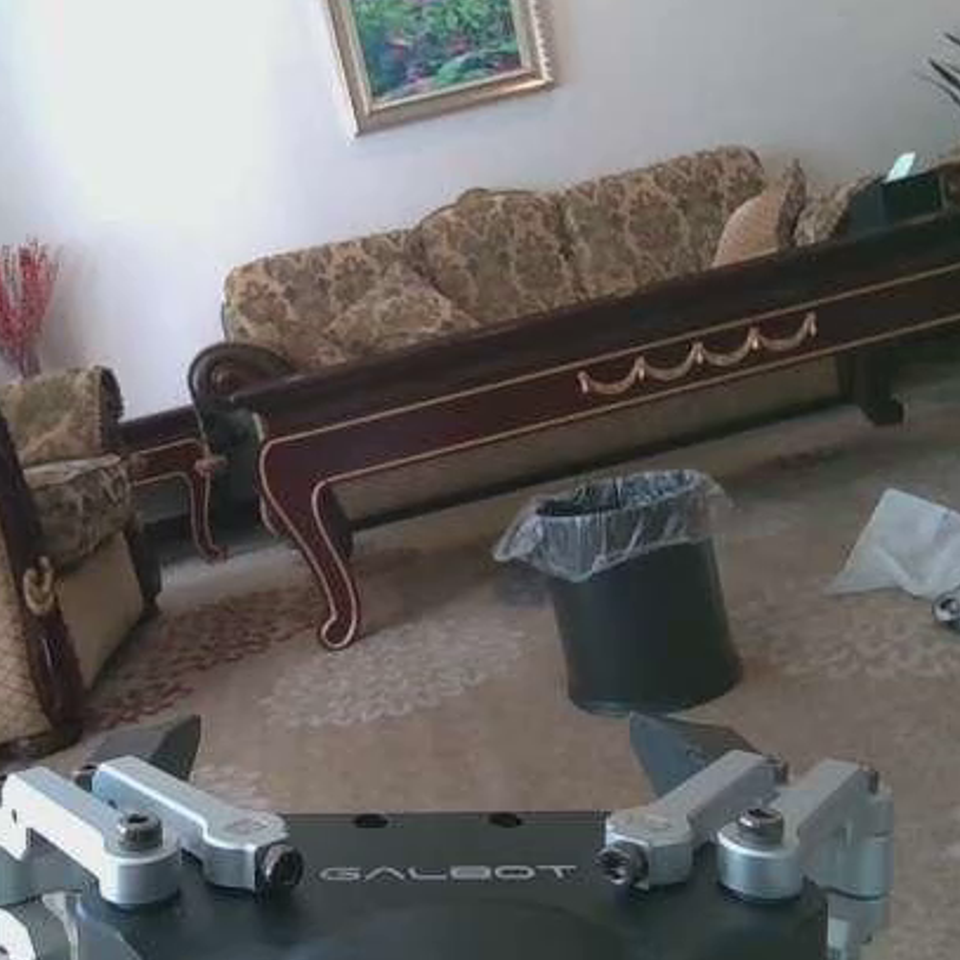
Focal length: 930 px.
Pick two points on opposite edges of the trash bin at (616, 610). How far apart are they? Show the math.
Real size ≈ 31.9 cm
Endpoints: (602, 479), (627, 711)
Size in pixels = √((627 - 602)² + (711 - 479)²) = 233 px
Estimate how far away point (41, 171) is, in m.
3.564
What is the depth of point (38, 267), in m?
3.548
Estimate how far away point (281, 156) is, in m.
3.608
